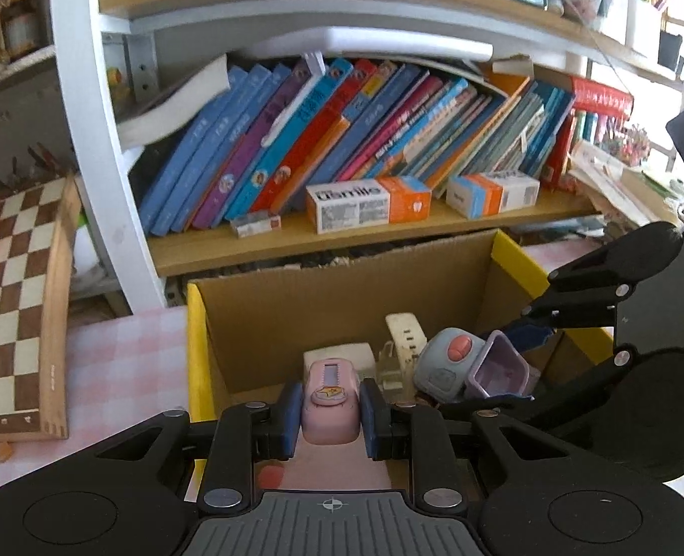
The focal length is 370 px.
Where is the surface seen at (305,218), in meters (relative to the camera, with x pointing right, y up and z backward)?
(-0.044, 0.072, -0.448)

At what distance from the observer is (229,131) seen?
1.275 ft

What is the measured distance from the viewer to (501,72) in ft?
1.569

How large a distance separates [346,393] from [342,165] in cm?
37.1

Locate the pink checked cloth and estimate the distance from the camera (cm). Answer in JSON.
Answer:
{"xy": [122, 362], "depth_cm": 31.5}

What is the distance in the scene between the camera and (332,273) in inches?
9.97

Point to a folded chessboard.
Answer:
(6, 313)

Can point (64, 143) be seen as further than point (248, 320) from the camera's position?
Yes

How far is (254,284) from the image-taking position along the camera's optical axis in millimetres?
240

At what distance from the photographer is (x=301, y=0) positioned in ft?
1.128

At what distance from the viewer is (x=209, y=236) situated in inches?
16.65

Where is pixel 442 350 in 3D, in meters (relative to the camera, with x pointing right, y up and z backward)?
(0.052, -0.037, -0.186)

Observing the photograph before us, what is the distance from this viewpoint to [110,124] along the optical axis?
26.5 centimetres

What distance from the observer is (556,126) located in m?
0.496

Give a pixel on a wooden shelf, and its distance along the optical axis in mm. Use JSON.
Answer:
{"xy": [358, 242], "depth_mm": 436}

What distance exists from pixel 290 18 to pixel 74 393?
556 mm

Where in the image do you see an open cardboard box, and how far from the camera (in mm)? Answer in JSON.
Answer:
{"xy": [333, 282], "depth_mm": 257}

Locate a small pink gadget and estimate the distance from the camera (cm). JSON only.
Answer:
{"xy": [330, 395], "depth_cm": 12.1}

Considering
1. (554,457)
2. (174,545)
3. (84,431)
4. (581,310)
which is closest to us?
(174,545)

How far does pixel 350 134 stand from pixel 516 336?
331 millimetres

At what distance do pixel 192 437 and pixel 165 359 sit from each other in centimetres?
27.2

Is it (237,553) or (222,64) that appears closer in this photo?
(237,553)
